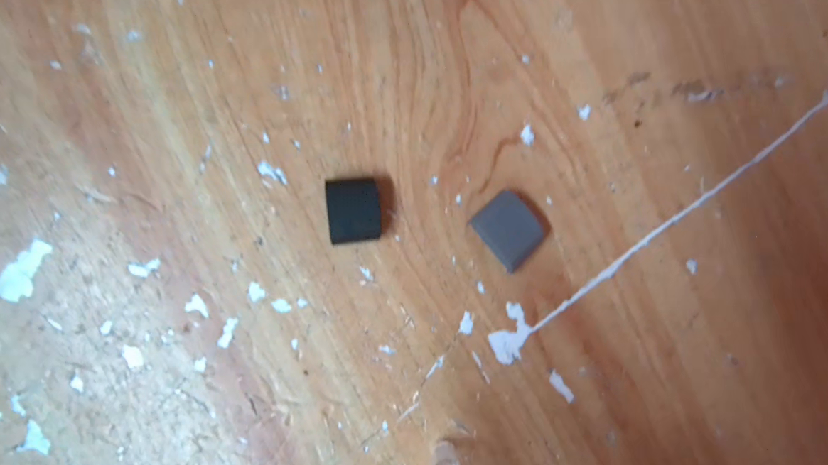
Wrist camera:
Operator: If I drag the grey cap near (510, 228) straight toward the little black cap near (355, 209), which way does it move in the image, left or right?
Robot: left
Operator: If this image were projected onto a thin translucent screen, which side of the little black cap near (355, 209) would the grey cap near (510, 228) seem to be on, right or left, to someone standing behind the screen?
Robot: left
